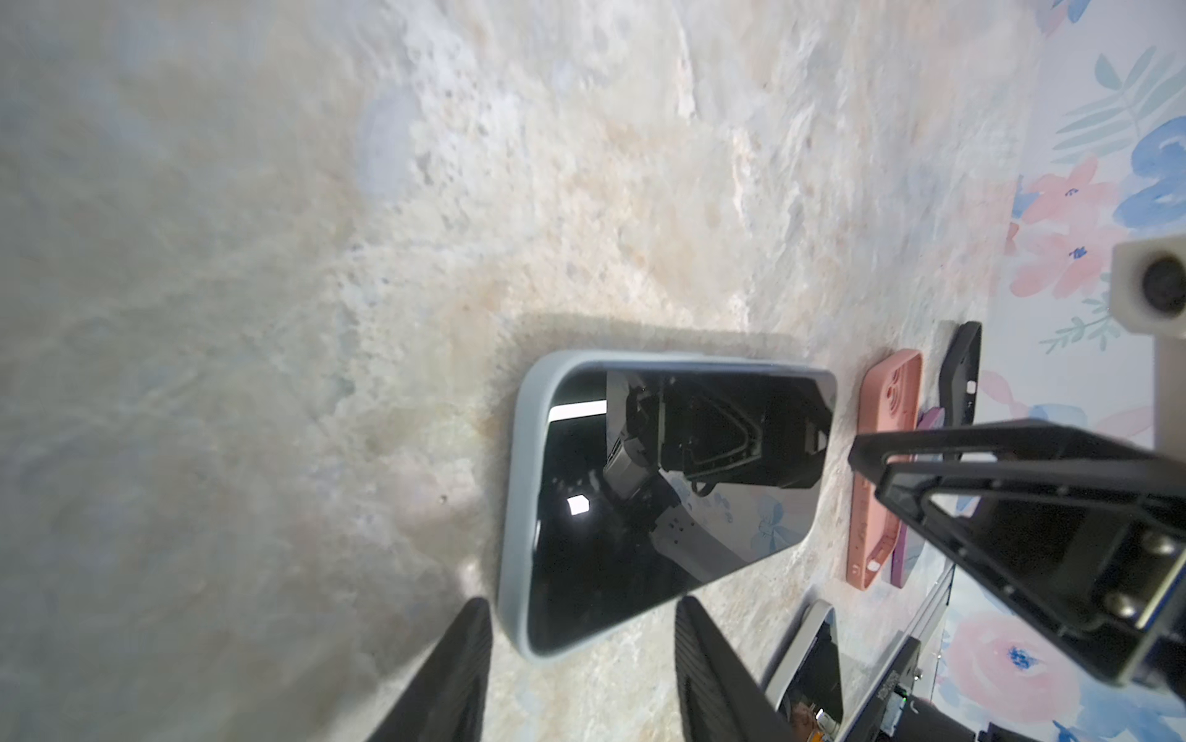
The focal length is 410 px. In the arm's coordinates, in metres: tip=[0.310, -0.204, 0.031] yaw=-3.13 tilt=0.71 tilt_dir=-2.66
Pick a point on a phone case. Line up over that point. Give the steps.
Phone case: at (516, 489)
Spot straight below the gripper: (556, 599)
Error right in the picture ≈ -0.007 m
Error up in the picture ≈ 0.027 m
Picture right, in the arm's axes = (cos(yaw), sin(yaw)) = (cos(-3.13), sin(-3.13)) = (-1.000, -0.012)
Picture up, in the arm's axes = (-sin(yaw), cos(yaw)) = (0.012, -1.000)
Move = error right × picture right + error up × picture up = -0.007 × (-1.000, -0.012) + 0.027 × (0.012, -1.000) = (0.007, -0.027) m
Target = tip + move = (0.310, -0.204) + (0.007, -0.027) = (0.317, -0.231) m
Distance to move = √(0.007² + (-0.027)²) = 0.028 m
Lined up before the move (within 0.02 m)? 0.028 ≥ 0.02, so no
